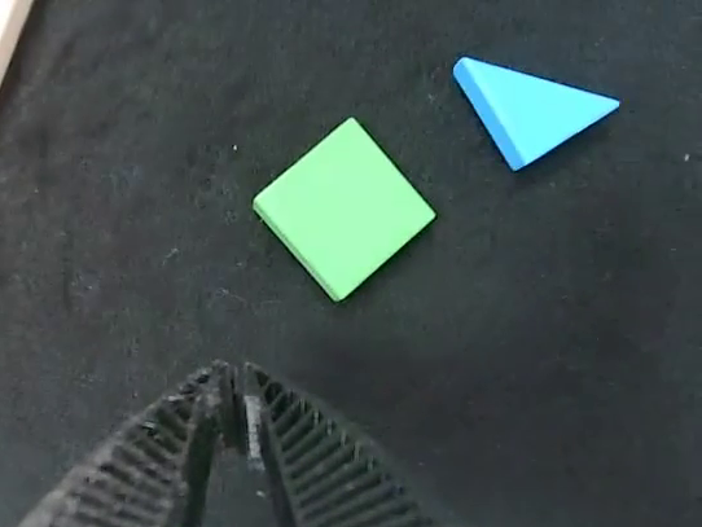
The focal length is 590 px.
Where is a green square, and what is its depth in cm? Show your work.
Position in the image: (345, 207)
Endpoints: (292, 253), (394, 165)
Apparent size = √((394 − 292)² + (253 − 165)²) = 135 px
Real size ≈ 3.6 cm
Distance = focal length × real size ÷ apparent size = 590 × 3.6 ÷ 135 = 15.7 cm
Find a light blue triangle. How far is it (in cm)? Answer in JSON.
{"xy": [534, 109], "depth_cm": 16.3}
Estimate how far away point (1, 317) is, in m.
0.154
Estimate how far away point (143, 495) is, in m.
0.093
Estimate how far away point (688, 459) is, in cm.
17.2
